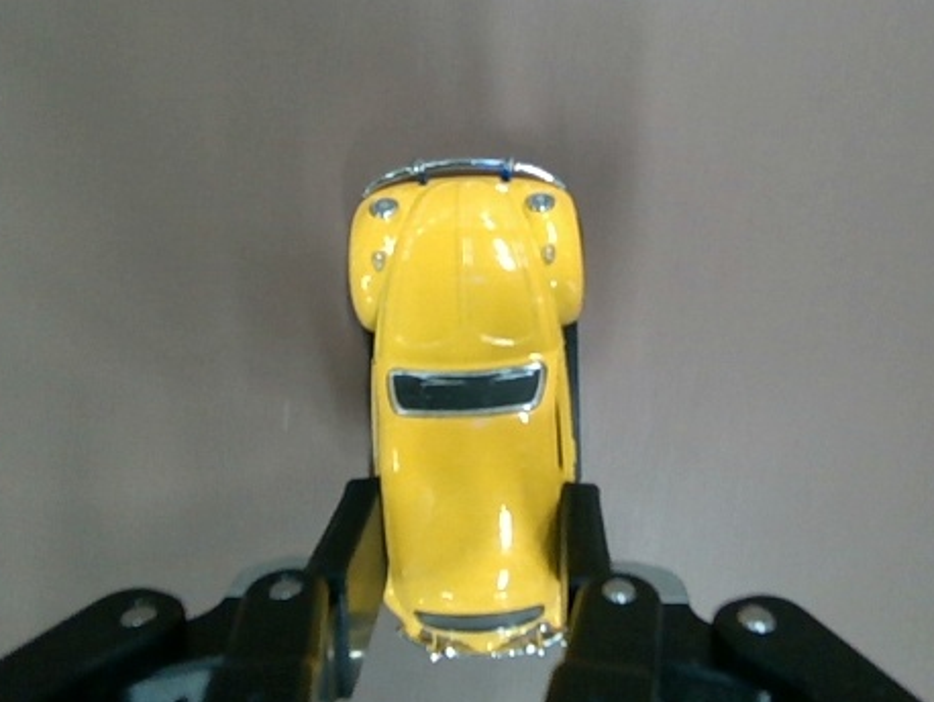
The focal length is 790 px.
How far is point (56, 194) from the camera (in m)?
0.162
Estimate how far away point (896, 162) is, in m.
0.173
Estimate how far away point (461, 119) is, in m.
0.165
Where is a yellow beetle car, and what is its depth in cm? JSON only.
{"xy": [468, 247], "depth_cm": 14.4}
